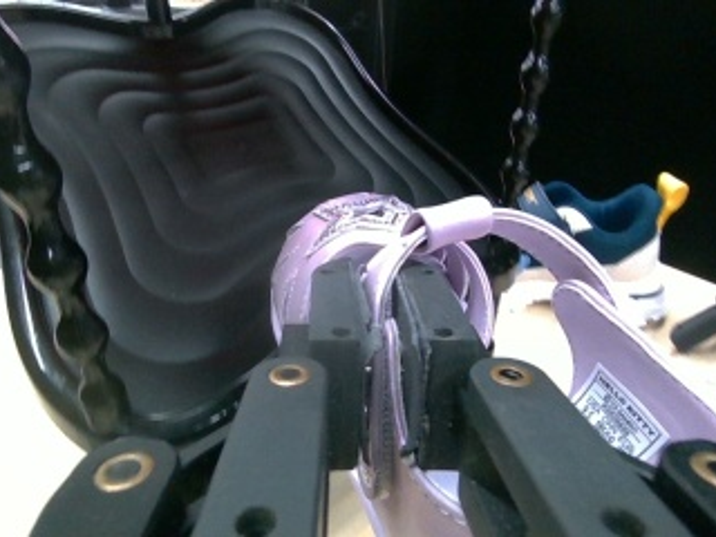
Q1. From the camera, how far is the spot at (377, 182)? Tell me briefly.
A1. About 32.4 cm.

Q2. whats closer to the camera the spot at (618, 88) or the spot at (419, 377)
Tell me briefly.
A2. The spot at (419, 377).

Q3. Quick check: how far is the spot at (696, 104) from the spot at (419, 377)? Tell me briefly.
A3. About 122.4 cm apart.

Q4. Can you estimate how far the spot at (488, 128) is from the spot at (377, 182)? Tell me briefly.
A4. Just about 135.0 cm.

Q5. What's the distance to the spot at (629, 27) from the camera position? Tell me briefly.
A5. Depth: 107.1 cm.

